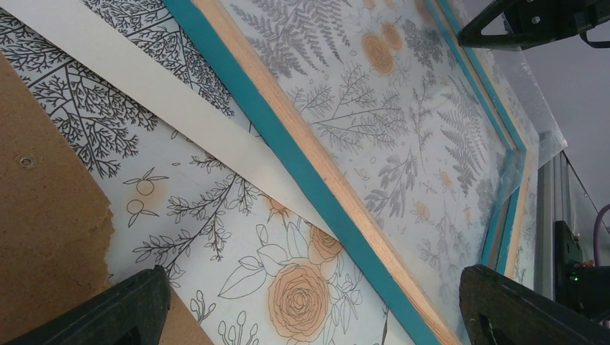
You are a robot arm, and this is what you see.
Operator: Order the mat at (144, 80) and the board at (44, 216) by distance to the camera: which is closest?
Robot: The board.
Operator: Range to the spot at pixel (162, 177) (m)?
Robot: 0.135 meters.
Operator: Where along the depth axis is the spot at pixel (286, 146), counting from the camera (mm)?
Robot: 167 millimeters.
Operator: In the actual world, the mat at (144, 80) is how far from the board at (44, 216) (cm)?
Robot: 6.8 centimeters.
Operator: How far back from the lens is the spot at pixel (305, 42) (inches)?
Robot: 8.6 inches.
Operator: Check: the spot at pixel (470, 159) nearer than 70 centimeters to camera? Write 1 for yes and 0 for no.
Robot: 1
